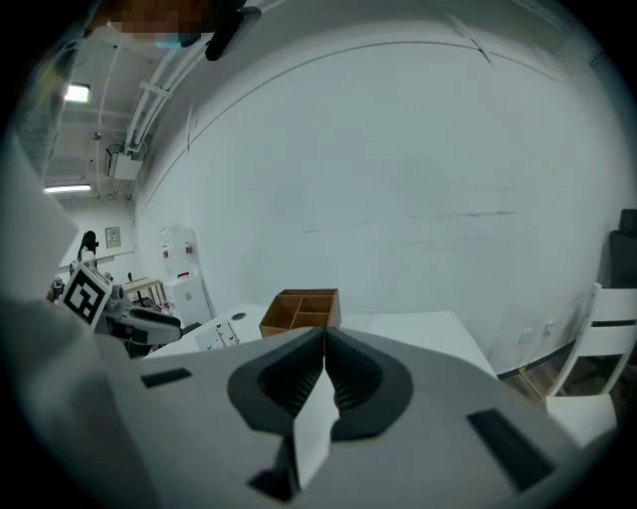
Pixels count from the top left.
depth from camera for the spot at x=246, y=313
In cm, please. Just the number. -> 59
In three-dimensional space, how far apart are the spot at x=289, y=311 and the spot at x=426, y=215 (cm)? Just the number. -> 64
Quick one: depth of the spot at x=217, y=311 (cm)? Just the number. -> 116
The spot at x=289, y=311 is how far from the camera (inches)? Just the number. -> 18
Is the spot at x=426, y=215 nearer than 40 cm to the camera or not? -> nope
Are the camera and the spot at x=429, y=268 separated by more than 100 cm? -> nope
